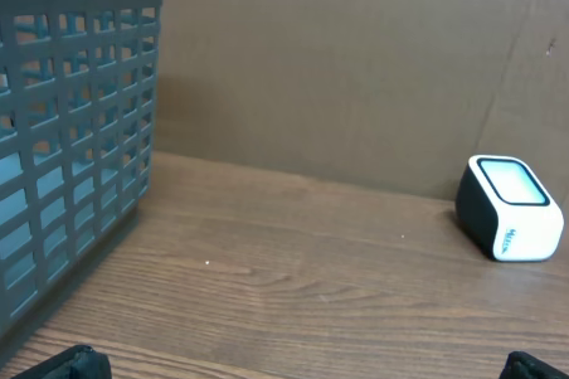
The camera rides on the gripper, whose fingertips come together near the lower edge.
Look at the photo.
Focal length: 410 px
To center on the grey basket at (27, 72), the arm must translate left.
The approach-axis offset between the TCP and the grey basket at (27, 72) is 6.8 inches.
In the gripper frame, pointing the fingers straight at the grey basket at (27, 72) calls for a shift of 6.1 inches to the left and 1.9 inches up.
